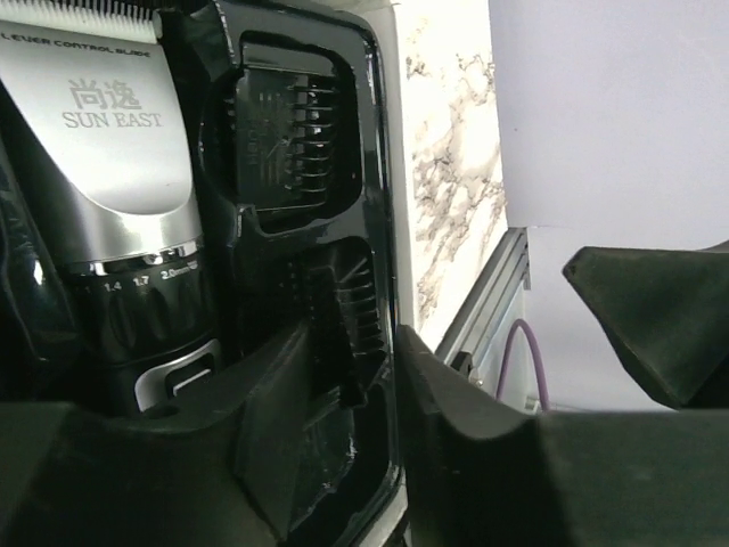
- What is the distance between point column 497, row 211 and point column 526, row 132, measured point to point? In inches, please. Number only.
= 3.6
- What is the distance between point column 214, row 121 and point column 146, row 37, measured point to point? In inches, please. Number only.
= 0.9
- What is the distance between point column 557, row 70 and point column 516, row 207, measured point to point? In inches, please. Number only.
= 6.2
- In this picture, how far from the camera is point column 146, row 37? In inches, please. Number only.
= 4.1
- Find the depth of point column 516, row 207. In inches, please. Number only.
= 20.9
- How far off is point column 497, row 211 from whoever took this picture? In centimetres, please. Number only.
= 47.1
